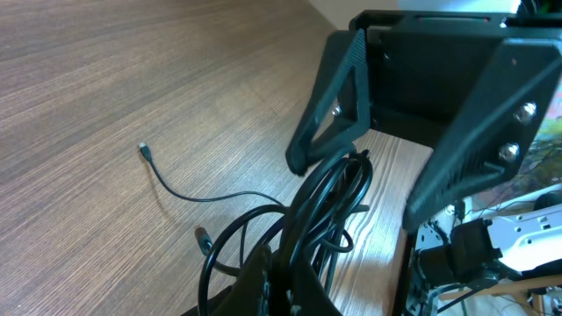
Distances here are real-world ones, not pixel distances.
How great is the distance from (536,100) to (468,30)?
4.2 cm

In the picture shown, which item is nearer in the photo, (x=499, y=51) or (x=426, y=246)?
(x=499, y=51)

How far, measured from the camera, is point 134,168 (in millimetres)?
359

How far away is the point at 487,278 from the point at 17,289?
554 mm

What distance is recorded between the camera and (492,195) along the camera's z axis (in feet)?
7.087

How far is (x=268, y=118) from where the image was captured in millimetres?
525

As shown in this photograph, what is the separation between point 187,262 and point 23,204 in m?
0.177

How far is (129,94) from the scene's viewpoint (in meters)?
0.405

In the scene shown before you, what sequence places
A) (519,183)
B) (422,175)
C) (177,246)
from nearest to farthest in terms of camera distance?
(422,175)
(177,246)
(519,183)

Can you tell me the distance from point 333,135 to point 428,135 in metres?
0.056

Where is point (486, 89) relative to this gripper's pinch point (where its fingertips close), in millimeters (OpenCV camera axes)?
(76, -59, 9)

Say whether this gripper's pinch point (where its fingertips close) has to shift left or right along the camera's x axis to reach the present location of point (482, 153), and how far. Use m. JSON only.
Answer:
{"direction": "right", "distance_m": 0.085}

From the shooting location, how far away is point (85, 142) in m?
0.345

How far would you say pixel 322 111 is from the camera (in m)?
0.141

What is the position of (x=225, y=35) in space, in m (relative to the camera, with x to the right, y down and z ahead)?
(-0.115, -0.251, 0.577)

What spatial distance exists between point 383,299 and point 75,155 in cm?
48.8

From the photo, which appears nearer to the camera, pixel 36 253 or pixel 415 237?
pixel 36 253

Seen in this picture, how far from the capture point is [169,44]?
0.489m

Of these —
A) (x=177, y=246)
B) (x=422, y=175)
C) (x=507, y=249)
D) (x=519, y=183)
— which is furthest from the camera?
(x=519, y=183)

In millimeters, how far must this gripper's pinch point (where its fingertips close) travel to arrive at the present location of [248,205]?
328

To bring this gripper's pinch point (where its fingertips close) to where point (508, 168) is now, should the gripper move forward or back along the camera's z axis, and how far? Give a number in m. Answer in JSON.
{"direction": "forward", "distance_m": 0.026}

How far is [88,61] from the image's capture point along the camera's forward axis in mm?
397

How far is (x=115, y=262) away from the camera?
30.3 centimetres

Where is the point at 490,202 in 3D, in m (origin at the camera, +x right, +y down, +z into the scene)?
(1.564, 0.326, 2.111)

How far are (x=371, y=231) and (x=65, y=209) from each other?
46.2 centimetres

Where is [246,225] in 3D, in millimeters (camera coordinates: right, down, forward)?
(-49, 91, 393)

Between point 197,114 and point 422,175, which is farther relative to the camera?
point 197,114
